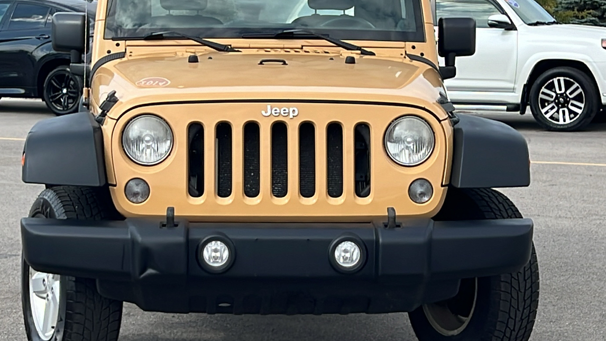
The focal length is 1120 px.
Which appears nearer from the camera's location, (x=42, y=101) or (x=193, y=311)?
(x=193, y=311)

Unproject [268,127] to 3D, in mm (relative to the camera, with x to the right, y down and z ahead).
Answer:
(-124, -157, 4070)

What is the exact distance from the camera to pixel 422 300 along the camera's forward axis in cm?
419

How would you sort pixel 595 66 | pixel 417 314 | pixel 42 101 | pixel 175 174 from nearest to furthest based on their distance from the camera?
pixel 175 174, pixel 417 314, pixel 595 66, pixel 42 101

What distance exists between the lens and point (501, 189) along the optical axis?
9.56m

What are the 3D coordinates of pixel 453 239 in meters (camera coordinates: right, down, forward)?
(0.54, 0.24, 4.00)

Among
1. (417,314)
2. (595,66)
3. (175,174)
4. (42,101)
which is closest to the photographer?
(175,174)

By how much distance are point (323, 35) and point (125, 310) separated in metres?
1.72

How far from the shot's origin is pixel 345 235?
3939 millimetres

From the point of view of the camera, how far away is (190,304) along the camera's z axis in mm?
4158

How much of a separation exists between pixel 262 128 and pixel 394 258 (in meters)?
0.66

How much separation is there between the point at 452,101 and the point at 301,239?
35.9ft

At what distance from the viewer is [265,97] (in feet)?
13.5

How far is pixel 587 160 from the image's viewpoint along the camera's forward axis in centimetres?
1155

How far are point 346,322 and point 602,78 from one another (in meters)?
9.33

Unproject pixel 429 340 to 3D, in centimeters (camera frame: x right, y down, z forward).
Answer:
(54, 73, 485)

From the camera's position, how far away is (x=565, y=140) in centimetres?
1341

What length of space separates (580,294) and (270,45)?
2214mm

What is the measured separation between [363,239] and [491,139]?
27.0 inches

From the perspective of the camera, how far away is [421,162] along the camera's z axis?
4.17 m

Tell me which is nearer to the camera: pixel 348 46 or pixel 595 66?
pixel 348 46

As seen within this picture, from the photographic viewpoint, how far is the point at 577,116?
1420 cm

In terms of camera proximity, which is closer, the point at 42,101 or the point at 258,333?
the point at 258,333
